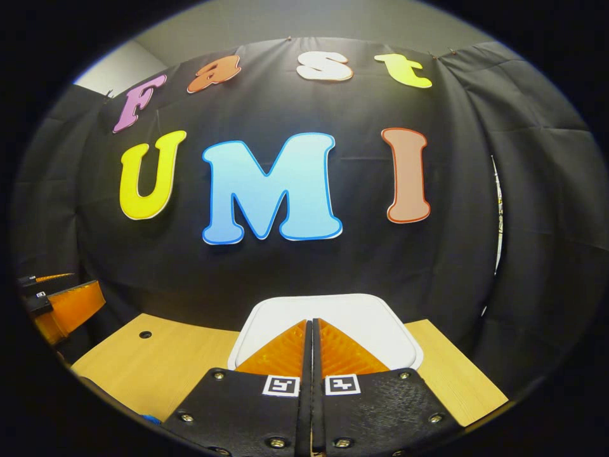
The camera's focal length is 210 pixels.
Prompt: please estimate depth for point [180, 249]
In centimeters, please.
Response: Approximately 50.1 centimeters.

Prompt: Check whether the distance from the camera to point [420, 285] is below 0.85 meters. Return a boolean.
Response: True

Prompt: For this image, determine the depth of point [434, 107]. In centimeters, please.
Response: The camera is 44.6 centimeters from point [434, 107].

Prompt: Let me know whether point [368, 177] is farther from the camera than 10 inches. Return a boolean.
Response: True

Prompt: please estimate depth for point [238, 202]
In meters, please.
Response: About 0.467 meters.

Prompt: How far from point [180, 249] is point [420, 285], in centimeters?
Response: Estimated: 72.9 centimeters.

